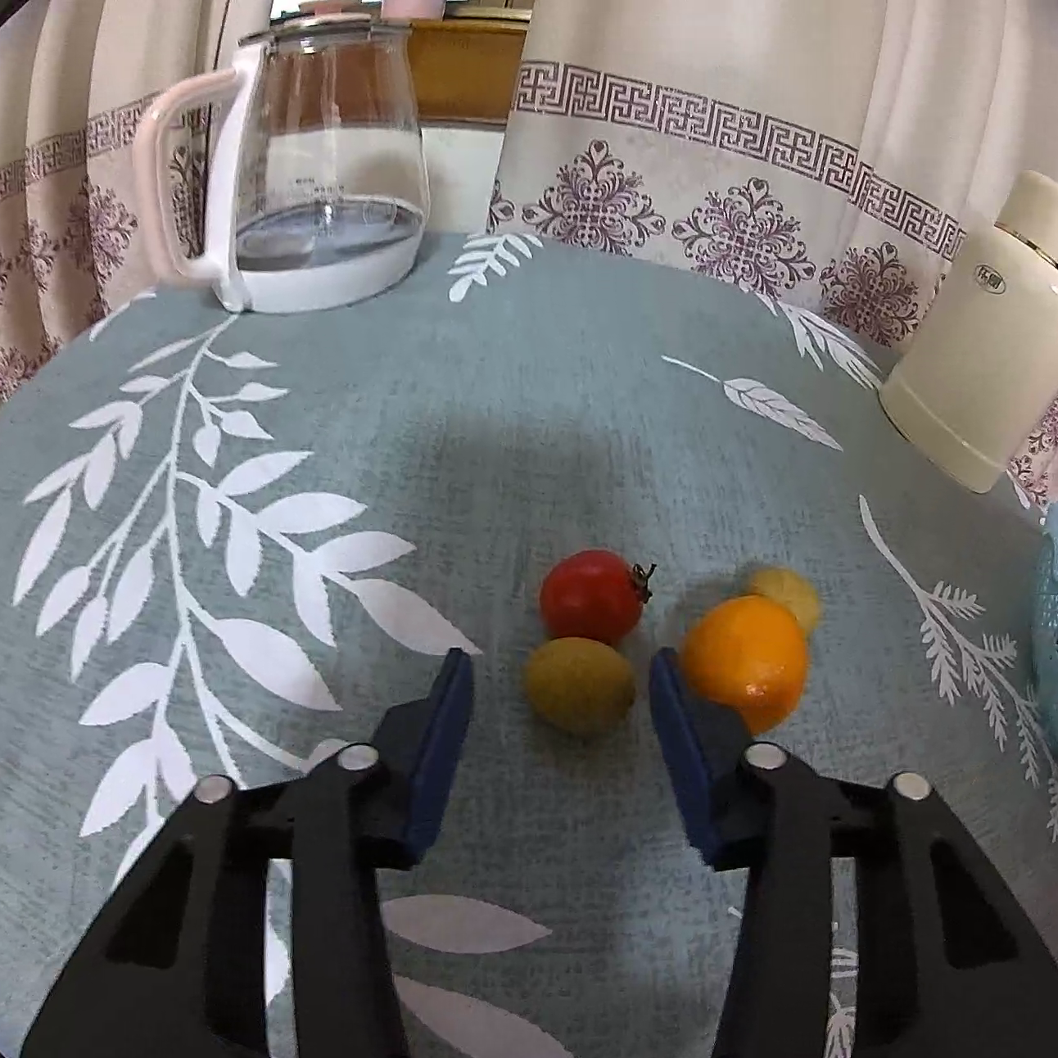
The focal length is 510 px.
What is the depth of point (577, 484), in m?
0.19
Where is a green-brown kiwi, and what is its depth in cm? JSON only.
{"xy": [580, 686], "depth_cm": 11.8}
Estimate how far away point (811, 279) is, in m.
0.41
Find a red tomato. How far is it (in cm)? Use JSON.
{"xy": [592, 596], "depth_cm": 13.4}
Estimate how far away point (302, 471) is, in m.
0.17
